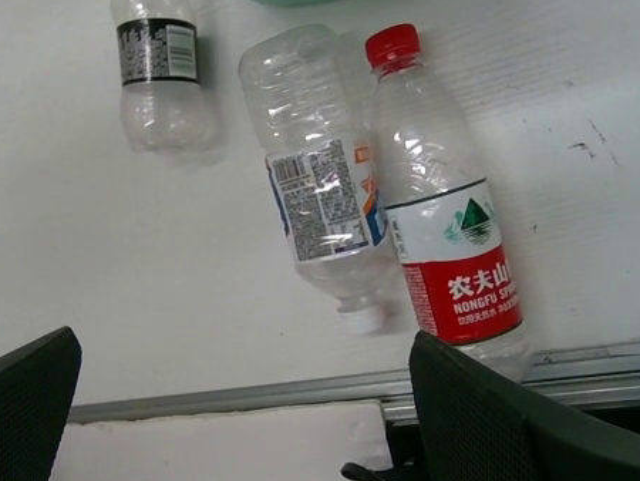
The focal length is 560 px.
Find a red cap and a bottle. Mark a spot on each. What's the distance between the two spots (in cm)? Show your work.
Red cap: at (397, 41), depth ≈ 32.7 cm
Bottle: at (444, 222), depth ≈ 32.0 cm
Difference in the image plane ≈ 11.0 cm
Depth difference = 32.7 - 32.0 = 0.7 cm
Total distance = √(difference in the image plane² + depth difference²) = √(11.0² + 0.7²) = 11.0 cm
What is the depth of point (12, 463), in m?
0.111
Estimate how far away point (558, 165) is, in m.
0.345
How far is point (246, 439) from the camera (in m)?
0.481
